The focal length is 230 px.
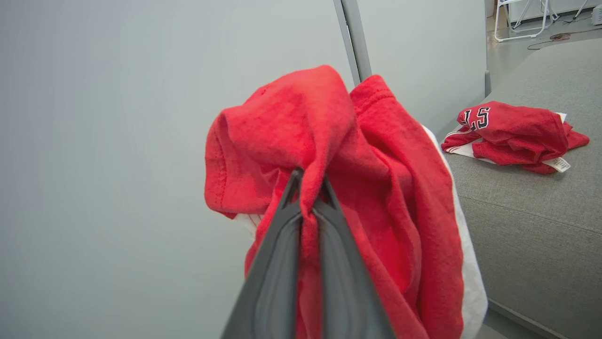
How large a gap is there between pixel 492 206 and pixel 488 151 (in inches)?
4.00

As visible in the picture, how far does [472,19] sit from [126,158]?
1462 millimetres

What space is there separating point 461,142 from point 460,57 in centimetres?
78.3

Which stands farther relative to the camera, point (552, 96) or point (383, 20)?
point (383, 20)

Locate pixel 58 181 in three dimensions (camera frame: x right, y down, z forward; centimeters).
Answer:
(-38.2, 3.1, 33.6)

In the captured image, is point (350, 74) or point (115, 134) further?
point (350, 74)

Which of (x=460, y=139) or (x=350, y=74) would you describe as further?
(x=350, y=74)

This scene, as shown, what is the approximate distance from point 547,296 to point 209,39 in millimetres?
726

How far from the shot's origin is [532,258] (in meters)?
0.332

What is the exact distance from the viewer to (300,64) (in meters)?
0.561

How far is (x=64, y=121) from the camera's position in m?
0.327

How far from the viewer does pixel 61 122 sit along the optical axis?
326 millimetres

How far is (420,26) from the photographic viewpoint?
2.667ft

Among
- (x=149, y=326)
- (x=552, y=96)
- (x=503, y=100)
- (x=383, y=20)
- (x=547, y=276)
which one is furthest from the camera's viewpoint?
(x=383, y=20)

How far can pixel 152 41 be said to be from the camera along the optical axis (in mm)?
375

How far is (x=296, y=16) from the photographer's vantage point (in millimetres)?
531

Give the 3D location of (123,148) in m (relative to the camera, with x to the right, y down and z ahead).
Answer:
(-0.305, -0.022, 0.381)

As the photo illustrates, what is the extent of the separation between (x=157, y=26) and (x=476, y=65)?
139.9 centimetres

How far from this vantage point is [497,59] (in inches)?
82.50

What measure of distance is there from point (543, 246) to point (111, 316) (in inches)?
29.55

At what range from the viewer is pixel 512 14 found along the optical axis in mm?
2662

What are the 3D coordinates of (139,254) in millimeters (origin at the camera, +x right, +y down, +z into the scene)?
(-311, 179, 424)

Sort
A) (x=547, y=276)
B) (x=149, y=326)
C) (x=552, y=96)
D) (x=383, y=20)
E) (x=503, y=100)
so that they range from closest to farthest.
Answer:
(x=547, y=276)
(x=149, y=326)
(x=552, y=96)
(x=503, y=100)
(x=383, y=20)
